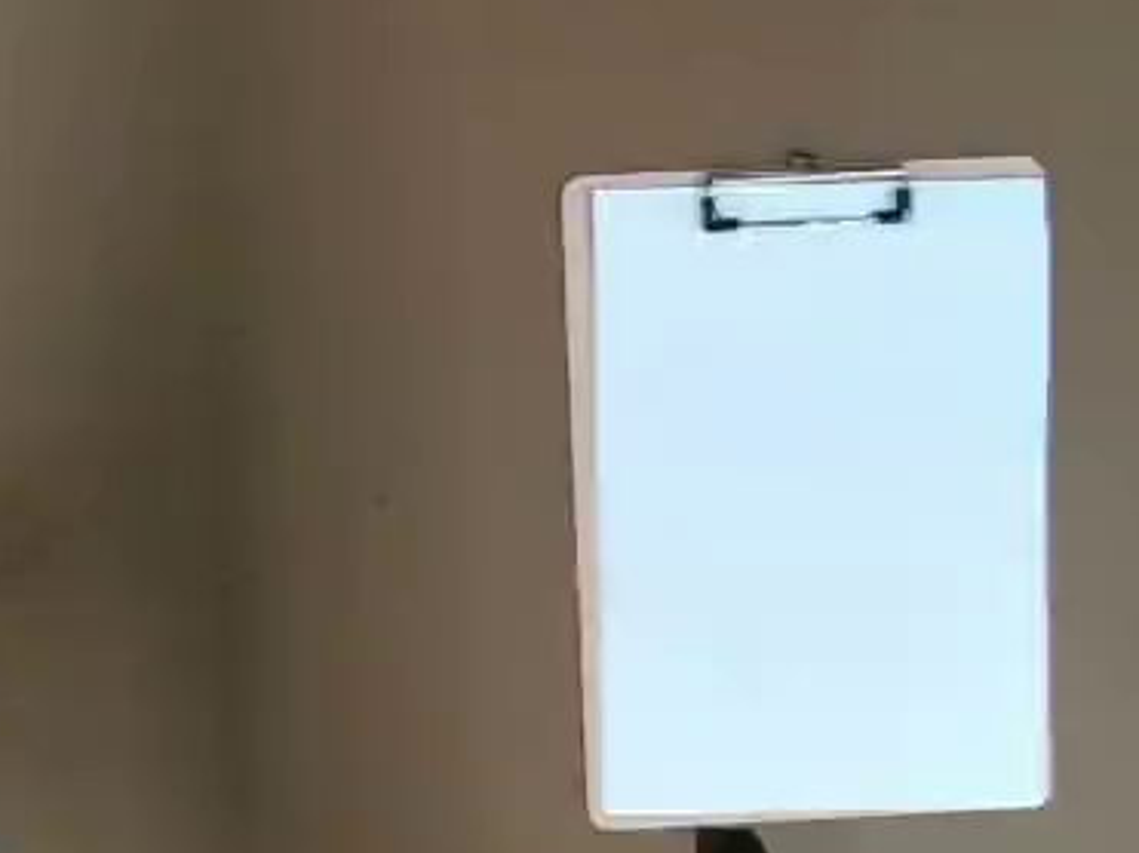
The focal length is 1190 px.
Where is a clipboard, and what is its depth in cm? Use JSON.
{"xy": [808, 342], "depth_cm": 56.0}
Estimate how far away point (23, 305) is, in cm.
56.1
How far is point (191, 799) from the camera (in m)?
0.574
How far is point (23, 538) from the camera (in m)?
0.567
